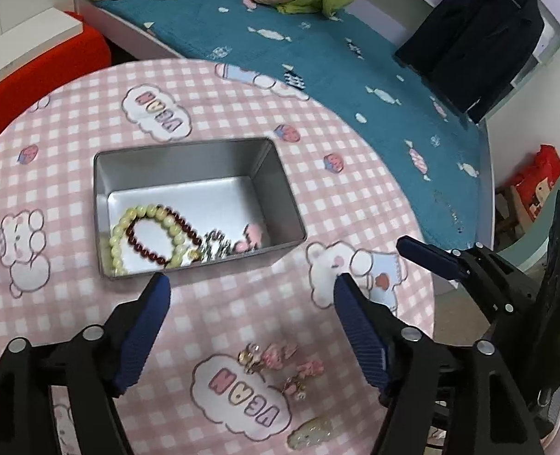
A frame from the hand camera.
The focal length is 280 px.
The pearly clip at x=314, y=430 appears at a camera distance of 21.0cm.
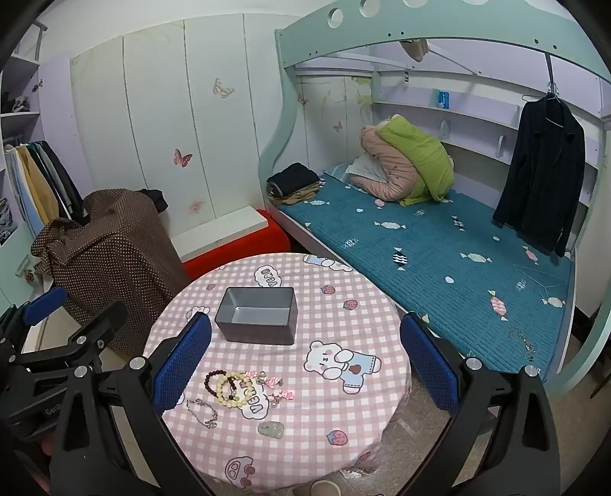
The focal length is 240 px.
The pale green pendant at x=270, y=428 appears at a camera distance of 28.8cm.
